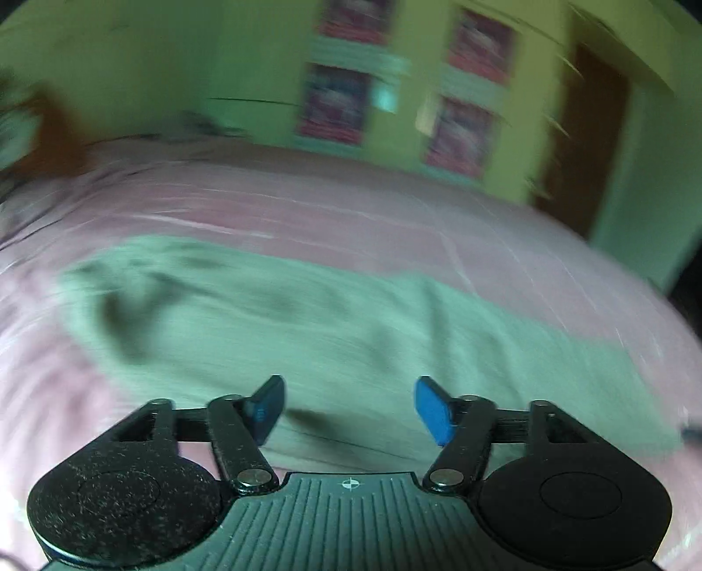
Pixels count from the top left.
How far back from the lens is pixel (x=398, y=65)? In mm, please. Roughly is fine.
1443 millimetres
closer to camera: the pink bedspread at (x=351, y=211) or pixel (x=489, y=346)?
pixel (x=489, y=346)
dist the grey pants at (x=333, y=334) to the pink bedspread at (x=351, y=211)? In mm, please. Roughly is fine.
350 millimetres
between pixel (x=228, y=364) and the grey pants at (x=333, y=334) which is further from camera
the grey pants at (x=333, y=334)
